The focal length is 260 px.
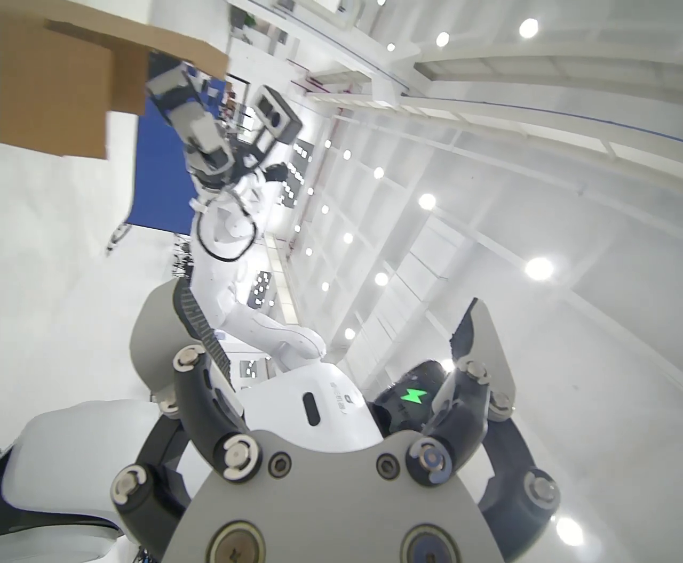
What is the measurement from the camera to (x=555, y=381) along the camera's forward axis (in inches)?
231.83

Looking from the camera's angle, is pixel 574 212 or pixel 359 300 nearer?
pixel 574 212

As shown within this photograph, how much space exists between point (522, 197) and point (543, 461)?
681.6 cm

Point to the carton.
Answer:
(52, 101)

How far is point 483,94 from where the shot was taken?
6571 mm

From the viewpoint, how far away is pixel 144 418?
42.7 centimetres

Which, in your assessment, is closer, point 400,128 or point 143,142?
point 143,142

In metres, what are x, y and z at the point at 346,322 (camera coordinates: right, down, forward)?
(0.549, 1.424, 10.577)

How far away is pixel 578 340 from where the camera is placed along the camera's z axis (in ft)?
18.524

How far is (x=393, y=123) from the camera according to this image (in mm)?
9833

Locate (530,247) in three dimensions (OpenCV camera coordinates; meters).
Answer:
(5.312, -1.098, 6.653)

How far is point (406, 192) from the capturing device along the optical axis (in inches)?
354.02

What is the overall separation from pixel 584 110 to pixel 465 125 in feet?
9.946

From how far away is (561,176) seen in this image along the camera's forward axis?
19.560 feet

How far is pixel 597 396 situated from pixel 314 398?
7857mm

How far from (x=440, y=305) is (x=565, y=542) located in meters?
6.558

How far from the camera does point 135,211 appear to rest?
3.589ft

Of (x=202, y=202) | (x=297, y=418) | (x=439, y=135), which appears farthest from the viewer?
(x=439, y=135)
